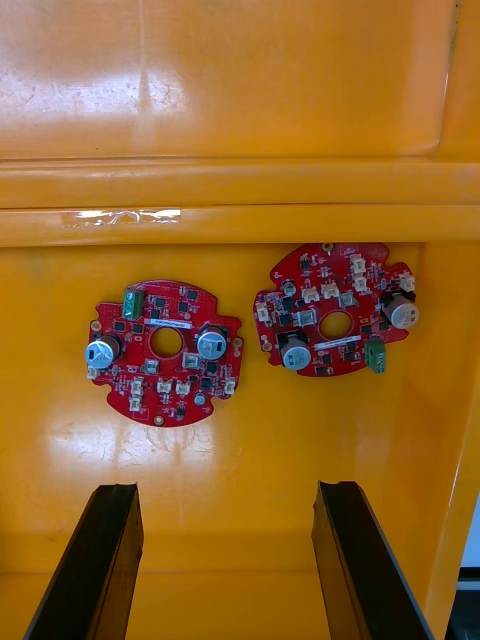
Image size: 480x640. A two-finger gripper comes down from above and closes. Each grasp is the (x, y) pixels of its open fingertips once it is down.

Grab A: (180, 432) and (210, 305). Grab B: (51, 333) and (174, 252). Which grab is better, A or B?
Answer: A

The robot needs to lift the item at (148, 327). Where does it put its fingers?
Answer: [[79, 367], [200, 290]]

